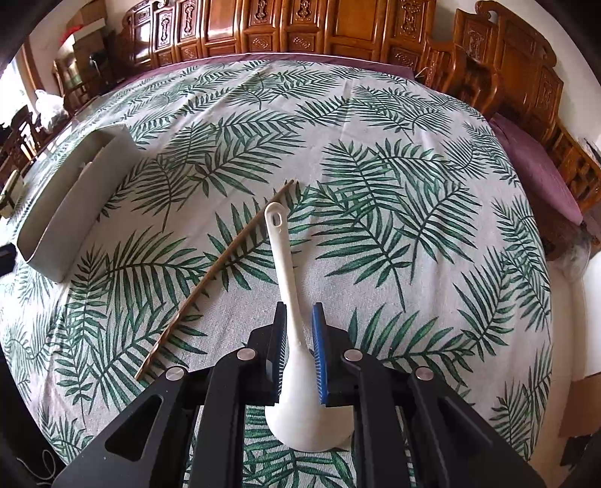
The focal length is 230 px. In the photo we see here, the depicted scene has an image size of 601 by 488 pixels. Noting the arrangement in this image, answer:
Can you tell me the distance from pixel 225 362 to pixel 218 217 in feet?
0.452

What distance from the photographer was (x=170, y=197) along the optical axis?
0.197 metres

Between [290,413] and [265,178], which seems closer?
[290,413]

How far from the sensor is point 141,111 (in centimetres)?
31.8

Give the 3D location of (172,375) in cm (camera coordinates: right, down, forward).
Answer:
(-4.3, 4.2, 6.2)

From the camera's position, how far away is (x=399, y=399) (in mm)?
61

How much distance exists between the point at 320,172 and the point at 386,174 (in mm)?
66

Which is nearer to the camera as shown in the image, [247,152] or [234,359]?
[234,359]

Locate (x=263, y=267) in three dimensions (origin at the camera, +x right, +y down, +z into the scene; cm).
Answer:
(-2.6, 1.0, 16.3)

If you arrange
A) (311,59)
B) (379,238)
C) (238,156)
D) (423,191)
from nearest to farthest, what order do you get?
(379,238), (423,191), (238,156), (311,59)

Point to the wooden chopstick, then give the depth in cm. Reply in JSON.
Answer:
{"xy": [212, 270], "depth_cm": 15.9}

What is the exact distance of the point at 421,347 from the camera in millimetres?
134

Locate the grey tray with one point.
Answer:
[75,203]

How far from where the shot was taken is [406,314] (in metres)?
0.145

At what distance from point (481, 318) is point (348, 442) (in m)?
0.138

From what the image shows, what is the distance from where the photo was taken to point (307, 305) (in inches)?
5.91

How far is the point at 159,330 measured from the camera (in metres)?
0.139

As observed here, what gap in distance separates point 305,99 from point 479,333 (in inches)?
13.98

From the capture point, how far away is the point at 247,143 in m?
0.231

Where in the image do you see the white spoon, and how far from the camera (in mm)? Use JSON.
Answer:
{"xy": [297, 338], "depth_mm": 130}
